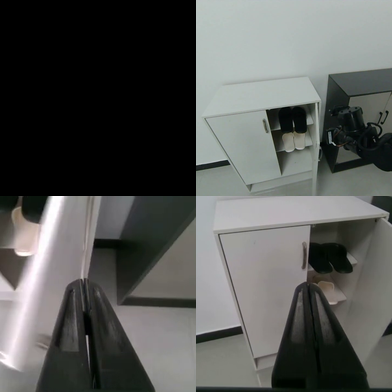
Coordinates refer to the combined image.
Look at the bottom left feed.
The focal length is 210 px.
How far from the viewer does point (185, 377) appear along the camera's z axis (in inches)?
37.25

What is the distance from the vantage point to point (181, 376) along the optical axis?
0.95 meters

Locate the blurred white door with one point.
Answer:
[56, 266]

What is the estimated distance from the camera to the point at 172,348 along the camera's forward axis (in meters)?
0.97

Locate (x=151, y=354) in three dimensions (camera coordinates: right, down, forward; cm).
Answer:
(22.9, 26.3, 96.1)

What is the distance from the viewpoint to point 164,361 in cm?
95.7

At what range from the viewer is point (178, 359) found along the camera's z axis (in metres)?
0.96

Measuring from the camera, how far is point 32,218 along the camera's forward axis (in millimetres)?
435

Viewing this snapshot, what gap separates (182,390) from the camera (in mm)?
930

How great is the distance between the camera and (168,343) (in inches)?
38.54

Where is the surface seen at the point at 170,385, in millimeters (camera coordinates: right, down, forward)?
(299, 384, 931)
